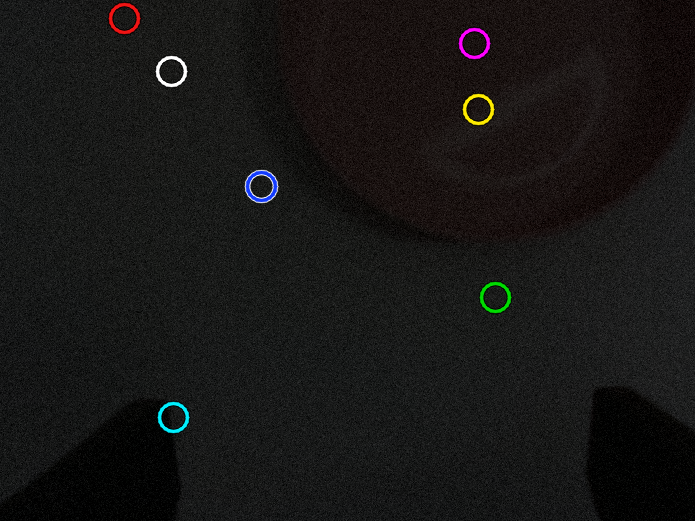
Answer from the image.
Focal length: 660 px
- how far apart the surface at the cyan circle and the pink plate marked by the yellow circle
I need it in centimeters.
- Looks like 21.5 cm.
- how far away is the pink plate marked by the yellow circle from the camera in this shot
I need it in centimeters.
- The camera is 33.9 cm from the pink plate marked by the yellow circle.
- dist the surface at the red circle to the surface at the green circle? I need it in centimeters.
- Close to 23.5 cm.
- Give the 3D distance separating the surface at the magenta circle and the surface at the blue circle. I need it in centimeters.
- Estimated: 13.2 cm.
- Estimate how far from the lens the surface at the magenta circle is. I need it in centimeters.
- Its depth is about 34.2 cm.
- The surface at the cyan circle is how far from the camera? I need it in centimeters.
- That's 31.4 cm.
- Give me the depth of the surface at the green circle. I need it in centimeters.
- It's about 33.2 cm away.
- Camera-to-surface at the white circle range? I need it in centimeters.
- Somewhere near 33.5 cm.
